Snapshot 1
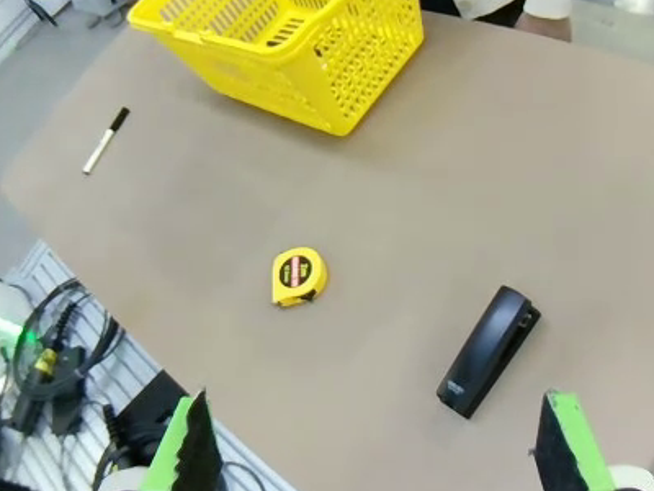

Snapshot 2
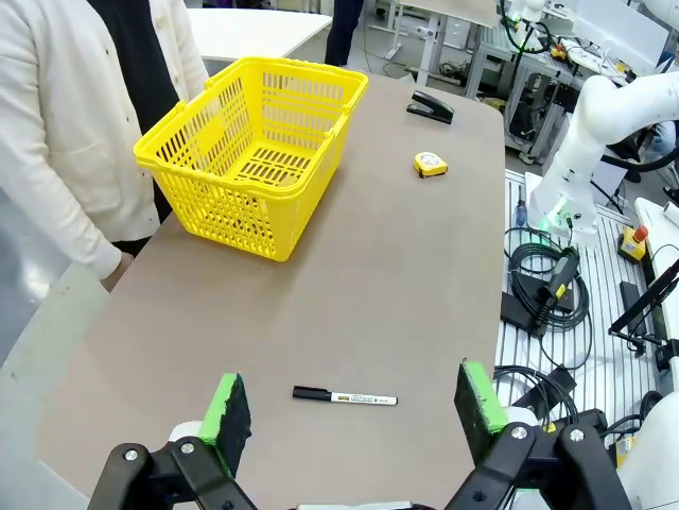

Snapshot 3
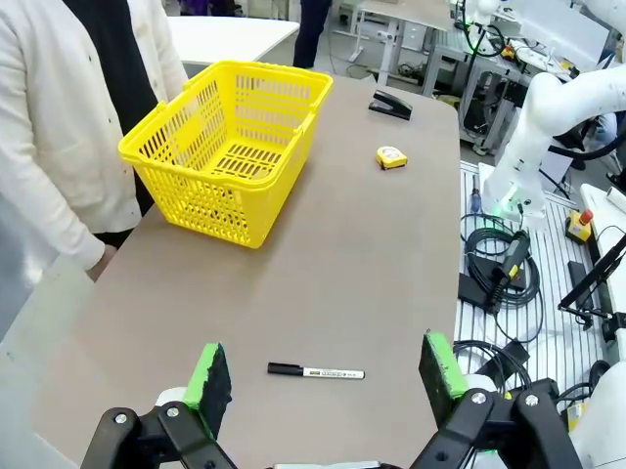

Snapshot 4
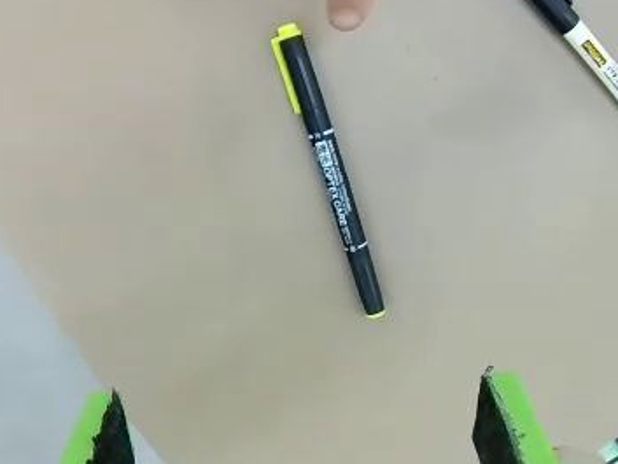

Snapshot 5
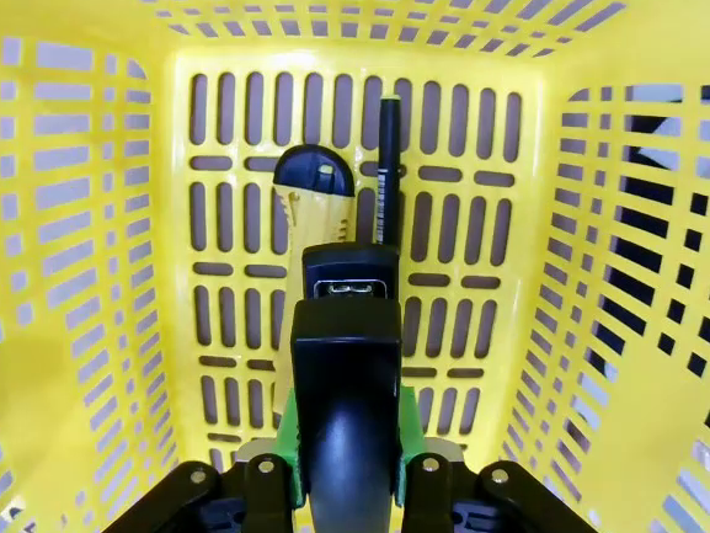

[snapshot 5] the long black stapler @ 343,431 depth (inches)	4
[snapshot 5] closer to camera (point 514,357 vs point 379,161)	point 379,161
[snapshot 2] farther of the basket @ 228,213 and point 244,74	point 244,74
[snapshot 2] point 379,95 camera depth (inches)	38
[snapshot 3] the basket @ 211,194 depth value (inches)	19
